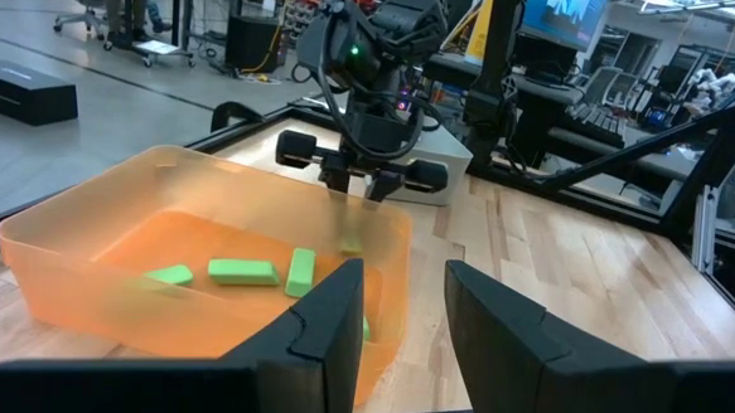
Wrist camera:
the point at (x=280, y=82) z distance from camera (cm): 340.1
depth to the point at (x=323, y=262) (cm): 37.9
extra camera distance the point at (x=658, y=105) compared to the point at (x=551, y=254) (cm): 264.5
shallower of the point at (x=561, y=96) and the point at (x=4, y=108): point at (x=561, y=96)
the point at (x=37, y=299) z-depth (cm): 24.6
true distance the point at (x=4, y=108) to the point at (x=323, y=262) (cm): 235.0
